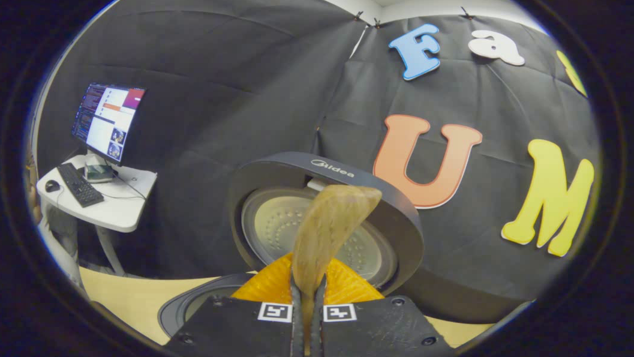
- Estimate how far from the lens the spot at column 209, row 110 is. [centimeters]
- About 77.7 centimeters.
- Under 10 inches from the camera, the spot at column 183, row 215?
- No.
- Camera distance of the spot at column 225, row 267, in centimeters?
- About 82.7 centimeters.
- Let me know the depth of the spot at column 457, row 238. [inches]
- About 15.9 inches.
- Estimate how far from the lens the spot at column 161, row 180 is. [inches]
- About 29.9 inches.
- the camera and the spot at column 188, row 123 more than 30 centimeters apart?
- Yes.
